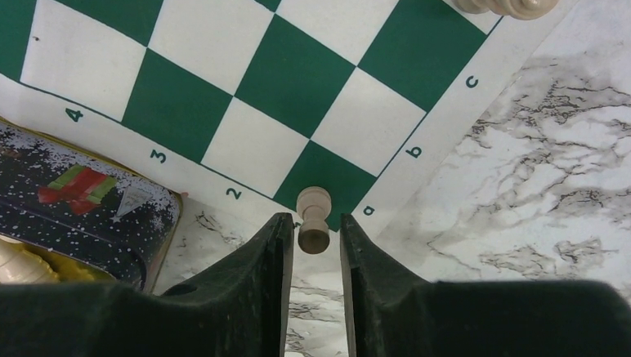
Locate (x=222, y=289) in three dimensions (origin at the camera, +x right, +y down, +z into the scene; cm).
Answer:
(-1.9, 2.2, 7.2)

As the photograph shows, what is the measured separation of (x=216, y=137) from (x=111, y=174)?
4.9 centimetres

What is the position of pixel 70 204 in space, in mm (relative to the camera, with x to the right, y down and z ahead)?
(-92, 10, 136)

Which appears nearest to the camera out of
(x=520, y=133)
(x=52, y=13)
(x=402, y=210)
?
(x=52, y=13)

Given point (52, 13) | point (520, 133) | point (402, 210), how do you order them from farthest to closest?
point (402, 210)
point (520, 133)
point (52, 13)

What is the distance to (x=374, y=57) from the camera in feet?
0.457

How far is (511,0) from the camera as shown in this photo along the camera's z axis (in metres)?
0.090

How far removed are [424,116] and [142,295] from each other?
0.136m

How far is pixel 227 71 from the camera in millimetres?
143

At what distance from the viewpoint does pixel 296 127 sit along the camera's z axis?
0.507ft

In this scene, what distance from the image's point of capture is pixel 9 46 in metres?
0.138

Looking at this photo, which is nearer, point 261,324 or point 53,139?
point 261,324

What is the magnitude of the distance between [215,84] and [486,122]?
0.117 metres

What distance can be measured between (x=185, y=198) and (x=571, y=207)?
0.637 feet

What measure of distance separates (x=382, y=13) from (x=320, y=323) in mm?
176

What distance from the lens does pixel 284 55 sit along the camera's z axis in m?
0.140

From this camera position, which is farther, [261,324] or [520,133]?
[520,133]

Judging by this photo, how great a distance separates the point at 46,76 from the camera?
0.143 meters

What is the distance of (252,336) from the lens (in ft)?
0.249

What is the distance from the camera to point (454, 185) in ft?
0.555

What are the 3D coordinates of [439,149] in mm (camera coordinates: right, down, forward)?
(56, -13, 159)

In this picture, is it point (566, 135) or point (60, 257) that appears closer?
point (566, 135)

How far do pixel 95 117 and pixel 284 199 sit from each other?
89 millimetres
